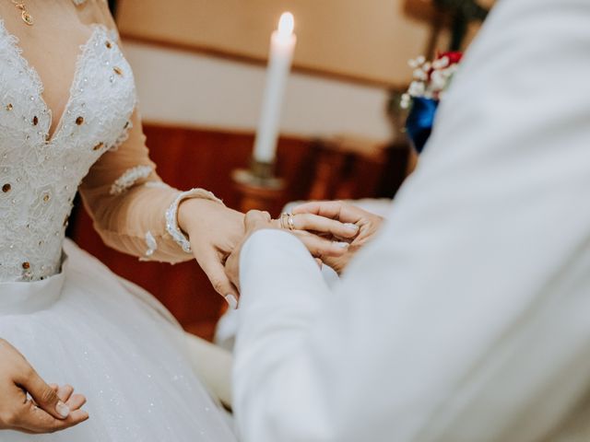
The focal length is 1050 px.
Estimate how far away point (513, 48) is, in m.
0.762
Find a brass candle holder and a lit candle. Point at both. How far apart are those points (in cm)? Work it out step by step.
Brass candle holder: at (258, 186), depth ~ 151.3 cm
Lit candle: at (276, 87), depth ~ 141.0 cm
Offset across the image ~ 13.1 cm
Depth offset = 151.3 - 141.0 = 10.3 cm
Straight-line distance = sqrt(offset across the image**2 + depth offset**2) = sqrt(13.1**2 + 10.3**2) = 16.7 cm
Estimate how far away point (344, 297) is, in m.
0.783
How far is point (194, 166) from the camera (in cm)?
202.3
